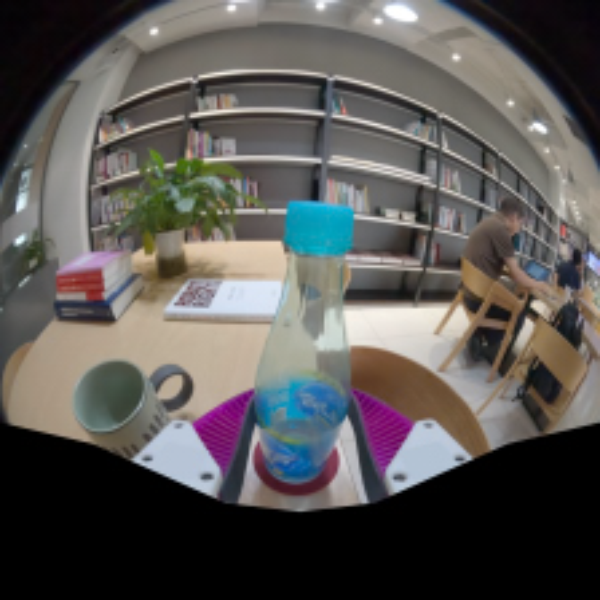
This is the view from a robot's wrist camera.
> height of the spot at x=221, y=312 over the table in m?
0.017 m
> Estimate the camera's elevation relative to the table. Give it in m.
0.235 m
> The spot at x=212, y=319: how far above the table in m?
0.000 m
